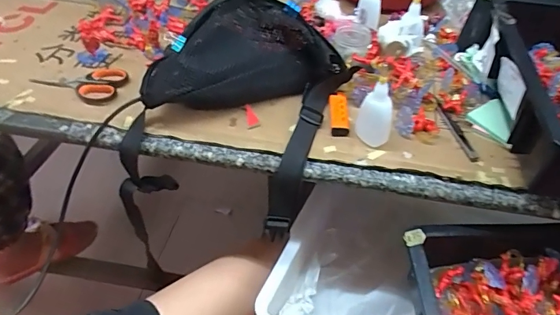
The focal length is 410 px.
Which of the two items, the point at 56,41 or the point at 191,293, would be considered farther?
the point at 56,41

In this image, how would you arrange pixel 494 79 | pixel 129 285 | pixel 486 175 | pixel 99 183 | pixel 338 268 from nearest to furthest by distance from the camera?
pixel 486 175, pixel 494 79, pixel 338 268, pixel 129 285, pixel 99 183

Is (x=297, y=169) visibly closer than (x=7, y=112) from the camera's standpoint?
Yes

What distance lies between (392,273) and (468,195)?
0.768 ft

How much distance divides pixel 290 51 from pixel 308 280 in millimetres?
322

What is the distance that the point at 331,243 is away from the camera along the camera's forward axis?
65.1cm

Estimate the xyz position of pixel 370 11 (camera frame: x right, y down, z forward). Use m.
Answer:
(0.160, -0.254, 0.690)

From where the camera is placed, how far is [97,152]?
1.259 metres

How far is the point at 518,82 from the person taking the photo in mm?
467

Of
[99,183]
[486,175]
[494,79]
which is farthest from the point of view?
[99,183]

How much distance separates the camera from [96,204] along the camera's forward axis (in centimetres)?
131.1

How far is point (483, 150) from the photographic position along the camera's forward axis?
480mm

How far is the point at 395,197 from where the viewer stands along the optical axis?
2.307ft

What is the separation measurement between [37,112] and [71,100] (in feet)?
0.135

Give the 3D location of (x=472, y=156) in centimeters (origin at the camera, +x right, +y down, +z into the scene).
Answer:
(23.5, -0.1, 47.0)

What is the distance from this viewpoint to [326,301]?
1.982 ft

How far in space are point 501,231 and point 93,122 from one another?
520mm

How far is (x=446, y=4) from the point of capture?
2.378ft

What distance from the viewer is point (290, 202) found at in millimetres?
504

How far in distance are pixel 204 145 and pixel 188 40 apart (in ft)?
0.439

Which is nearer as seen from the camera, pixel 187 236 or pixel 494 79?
pixel 494 79

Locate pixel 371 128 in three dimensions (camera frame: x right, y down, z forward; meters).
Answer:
(0.110, -0.034, 0.474)

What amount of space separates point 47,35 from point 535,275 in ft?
2.599
